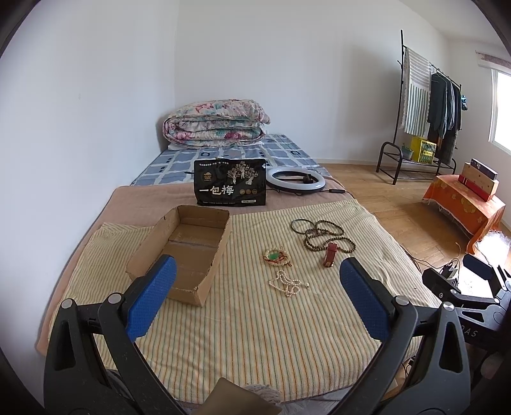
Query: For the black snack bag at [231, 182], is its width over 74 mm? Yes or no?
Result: Yes.
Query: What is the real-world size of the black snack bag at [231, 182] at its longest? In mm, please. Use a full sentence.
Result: Measured end to end, the black snack bag at [231, 182] is approximately 237 mm.
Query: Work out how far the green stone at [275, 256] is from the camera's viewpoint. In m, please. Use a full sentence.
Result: The estimated depth of the green stone at [275, 256] from the camera is 0.453 m.
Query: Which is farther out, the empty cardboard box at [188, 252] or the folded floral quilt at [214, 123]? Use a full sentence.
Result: Of the empty cardboard box at [188, 252] and the folded floral quilt at [214, 123], the more remote from the camera is the folded floral quilt.
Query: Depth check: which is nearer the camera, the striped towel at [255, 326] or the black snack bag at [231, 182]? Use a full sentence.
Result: Between the striped towel at [255, 326] and the black snack bag at [231, 182], the one that comes first in depth is the striped towel.
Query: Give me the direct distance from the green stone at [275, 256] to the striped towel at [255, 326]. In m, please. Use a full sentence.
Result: Going straight from the green stone at [275, 256] to the striped towel at [255, 326] covers 0.183 m.
